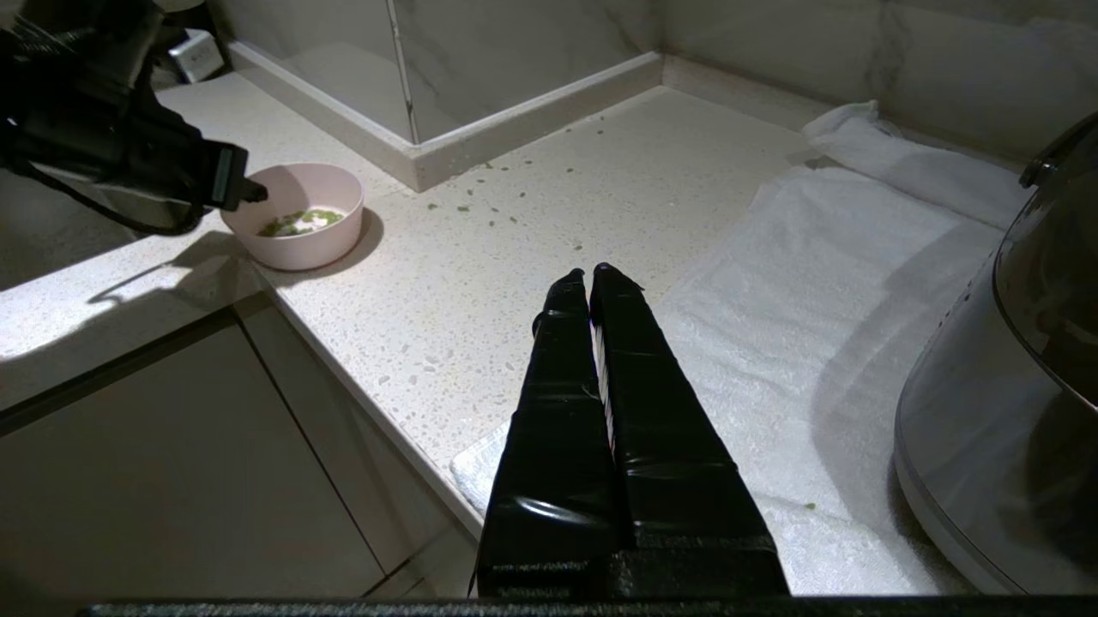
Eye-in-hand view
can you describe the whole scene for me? a black-taped gripper points out over a pale speckled counter that runs around a tiled wall corner, with green bits scattered on it. on the left another black robot arm reaches to a pink bowl with some green pieces inside. on the right there's a white cloth spread out and a big, shiny rounded object with a dark see-through upper part.
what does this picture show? a black gripper over a speckled kitchen counter, with a pink bowl, a white cloth and a rounded appliance-like object around it.
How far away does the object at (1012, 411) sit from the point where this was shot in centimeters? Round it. 23 cm, roughly.
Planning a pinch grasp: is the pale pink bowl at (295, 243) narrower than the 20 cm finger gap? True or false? true
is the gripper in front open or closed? closed, or very nearly
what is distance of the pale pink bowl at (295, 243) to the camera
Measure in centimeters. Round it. It's 46 cm away.
